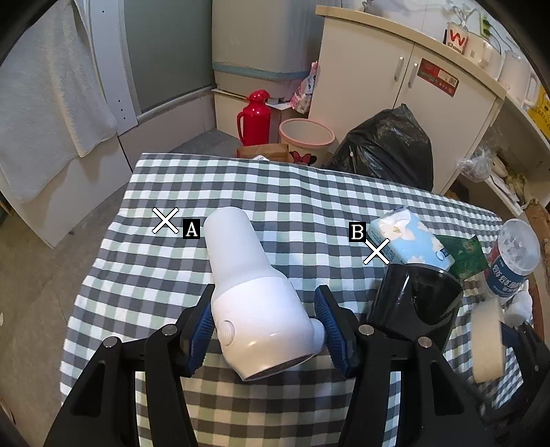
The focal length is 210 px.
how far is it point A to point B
7.2 in.

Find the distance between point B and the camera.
6.4 in.

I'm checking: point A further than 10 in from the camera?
Nope.

